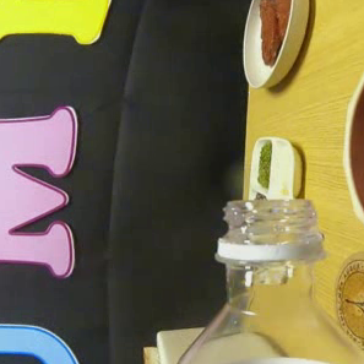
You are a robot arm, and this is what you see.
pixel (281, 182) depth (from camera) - 18.5 inches
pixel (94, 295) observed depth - 27.9 inches
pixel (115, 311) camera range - 27.8 inches
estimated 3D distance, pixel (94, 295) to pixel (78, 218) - 6.5 inches
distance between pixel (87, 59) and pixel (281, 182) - 20.6 inches
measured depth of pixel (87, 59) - 30.4 inches
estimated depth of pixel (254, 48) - 24.6 inches
